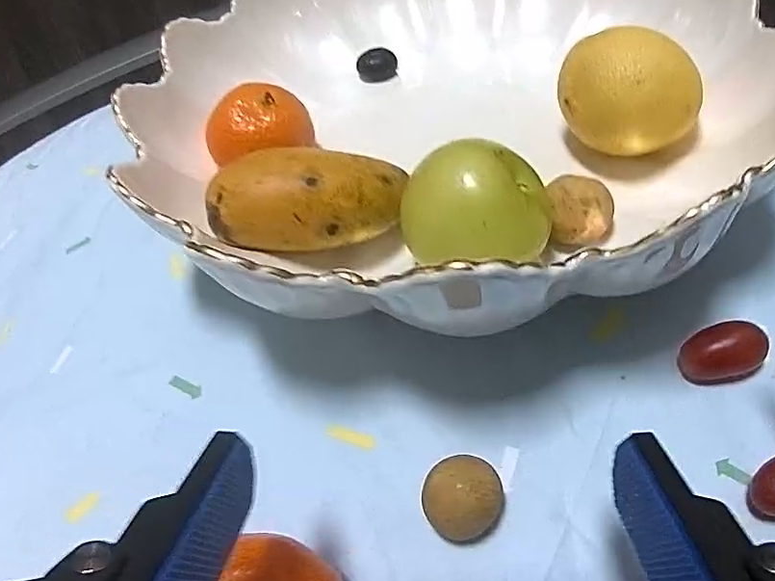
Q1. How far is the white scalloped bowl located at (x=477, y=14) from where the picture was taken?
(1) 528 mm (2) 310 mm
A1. 2

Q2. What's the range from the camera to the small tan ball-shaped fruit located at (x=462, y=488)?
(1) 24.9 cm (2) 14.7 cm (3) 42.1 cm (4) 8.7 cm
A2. 2

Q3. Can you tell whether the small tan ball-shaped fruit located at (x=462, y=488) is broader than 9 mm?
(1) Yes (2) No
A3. 1

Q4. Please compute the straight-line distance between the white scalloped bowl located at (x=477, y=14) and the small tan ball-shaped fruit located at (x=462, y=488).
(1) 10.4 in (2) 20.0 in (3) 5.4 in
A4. 1

